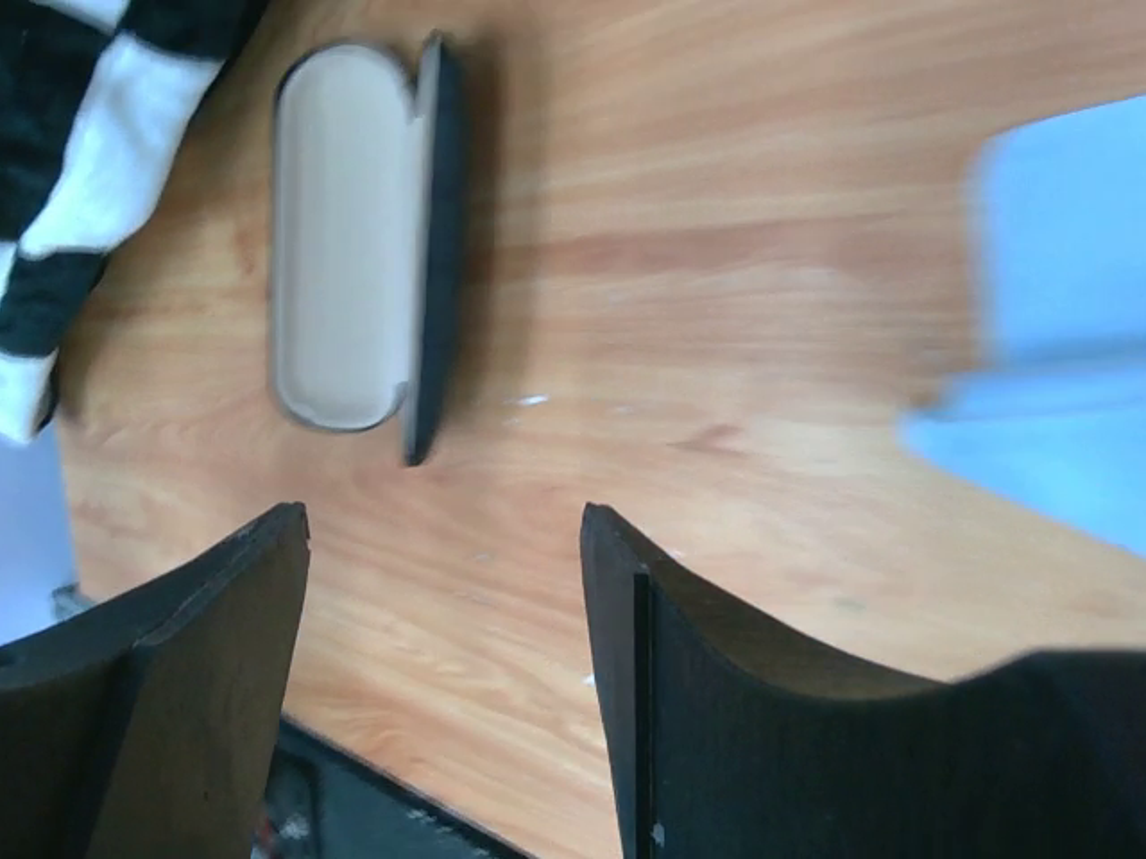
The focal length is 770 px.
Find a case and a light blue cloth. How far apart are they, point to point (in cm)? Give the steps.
Case: at (371, 129), depth: about 32.2 cm
Light blue cloth: at (1089, 428), depth: about 18.9 cm
Offset across the image: about 23.2 cm
Depth offset = 32.2 - 18.9 = 13.3 cm
Straight-line distance = sqrt(offset across the image^2 + depth offset^2) = sqrt(23.2^2 + 13.3^2) = 26.7 cm
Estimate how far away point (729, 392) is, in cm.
25.1
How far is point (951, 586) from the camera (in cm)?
21.6
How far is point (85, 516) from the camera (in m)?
0.648
